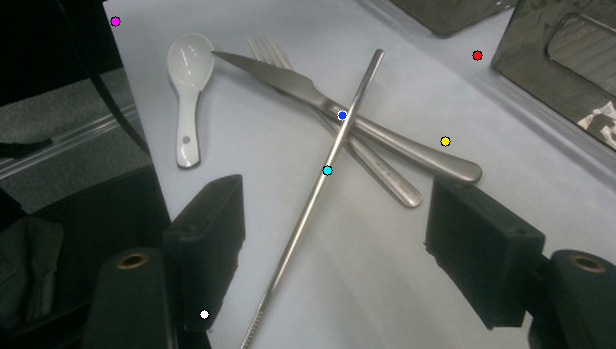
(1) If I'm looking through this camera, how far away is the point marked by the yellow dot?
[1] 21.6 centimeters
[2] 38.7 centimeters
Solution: [1]
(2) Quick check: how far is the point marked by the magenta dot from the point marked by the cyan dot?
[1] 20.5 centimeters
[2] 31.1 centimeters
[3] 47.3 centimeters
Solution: [2]
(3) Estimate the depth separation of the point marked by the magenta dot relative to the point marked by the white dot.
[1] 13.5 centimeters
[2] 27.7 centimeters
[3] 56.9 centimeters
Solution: [2]
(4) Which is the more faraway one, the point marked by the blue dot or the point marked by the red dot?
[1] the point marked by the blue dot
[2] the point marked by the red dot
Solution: [2]
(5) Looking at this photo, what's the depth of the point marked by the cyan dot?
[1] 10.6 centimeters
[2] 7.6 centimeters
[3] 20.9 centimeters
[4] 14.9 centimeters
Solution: [3]
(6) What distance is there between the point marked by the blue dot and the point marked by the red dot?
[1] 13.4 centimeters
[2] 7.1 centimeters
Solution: [1]
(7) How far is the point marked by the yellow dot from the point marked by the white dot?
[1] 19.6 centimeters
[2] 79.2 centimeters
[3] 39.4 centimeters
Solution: [1]
